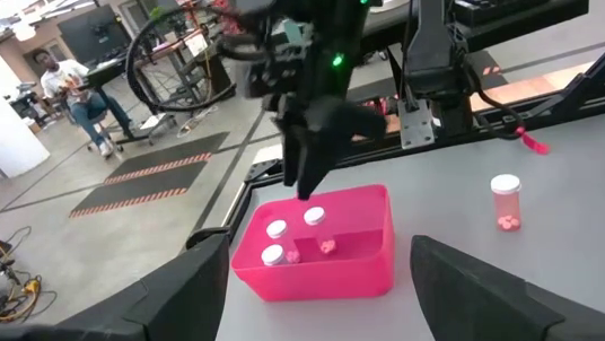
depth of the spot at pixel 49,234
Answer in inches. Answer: 120.4 in
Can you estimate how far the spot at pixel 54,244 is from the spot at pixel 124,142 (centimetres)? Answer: 187.6 cm
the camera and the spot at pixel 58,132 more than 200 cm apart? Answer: yes
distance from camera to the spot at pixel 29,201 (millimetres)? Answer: 3967 mm
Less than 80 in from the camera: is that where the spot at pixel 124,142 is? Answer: no
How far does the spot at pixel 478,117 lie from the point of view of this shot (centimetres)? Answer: 57.5 cm
